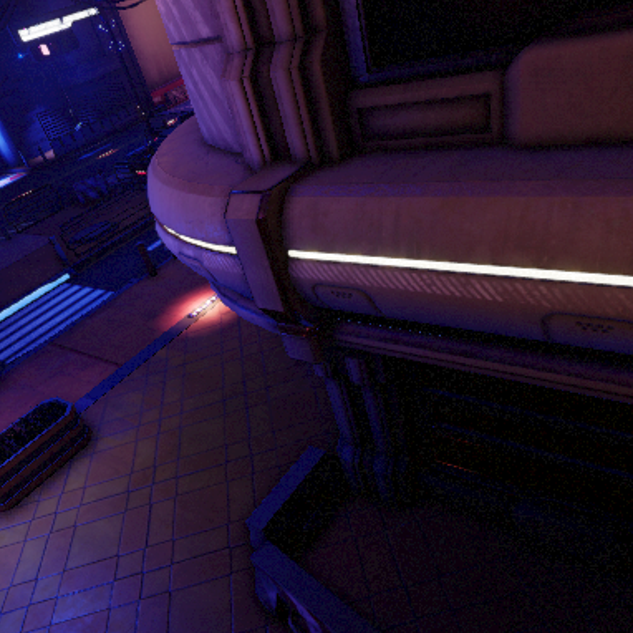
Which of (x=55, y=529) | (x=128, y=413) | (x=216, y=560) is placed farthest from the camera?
(x=128, y=413)

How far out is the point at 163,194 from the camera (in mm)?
5847

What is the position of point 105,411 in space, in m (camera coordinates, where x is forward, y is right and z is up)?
(10.92, -4.47, -2.05)

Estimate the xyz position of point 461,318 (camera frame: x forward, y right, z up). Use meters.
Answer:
(3.96, 1.06, -0.05)

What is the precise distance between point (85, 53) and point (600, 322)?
154ft

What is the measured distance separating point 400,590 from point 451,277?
426 centimetres

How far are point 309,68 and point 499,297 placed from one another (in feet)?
7.65

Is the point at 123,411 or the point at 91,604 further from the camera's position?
the point at 123,411

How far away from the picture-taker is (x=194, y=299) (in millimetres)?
14485

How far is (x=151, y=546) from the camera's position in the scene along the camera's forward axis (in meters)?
7.53

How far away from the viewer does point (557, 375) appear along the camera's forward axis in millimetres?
4065

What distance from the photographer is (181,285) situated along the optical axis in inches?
608

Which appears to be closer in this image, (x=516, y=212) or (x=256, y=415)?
(x=516, y=212)

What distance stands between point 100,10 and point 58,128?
16.9 m

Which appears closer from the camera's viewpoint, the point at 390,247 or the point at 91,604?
the point at 390,247

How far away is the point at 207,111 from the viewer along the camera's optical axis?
20.2ft

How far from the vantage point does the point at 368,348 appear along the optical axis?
5.14 metres

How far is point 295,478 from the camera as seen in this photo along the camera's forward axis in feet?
22.5

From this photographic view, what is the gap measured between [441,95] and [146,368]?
9.57 m

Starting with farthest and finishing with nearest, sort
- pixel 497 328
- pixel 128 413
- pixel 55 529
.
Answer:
pixel 128 413, pixel 55 529, pixel 497 328

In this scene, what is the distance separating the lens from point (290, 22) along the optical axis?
4399 mm

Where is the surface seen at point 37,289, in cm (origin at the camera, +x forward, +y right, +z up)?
(1821, -949, 81)

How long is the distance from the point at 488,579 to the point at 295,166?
5.03 m
